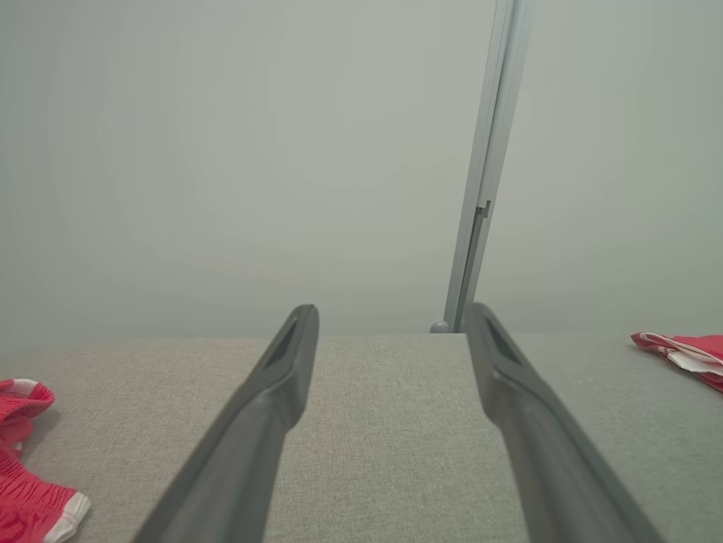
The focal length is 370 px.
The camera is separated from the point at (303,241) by 67.8 cm.
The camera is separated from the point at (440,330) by 77.3 cm.
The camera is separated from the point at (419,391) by 33.7 cm.
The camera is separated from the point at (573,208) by 72.4 cm.
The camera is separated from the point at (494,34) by 59.8 cm.
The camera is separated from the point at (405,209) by 68.1 cm.
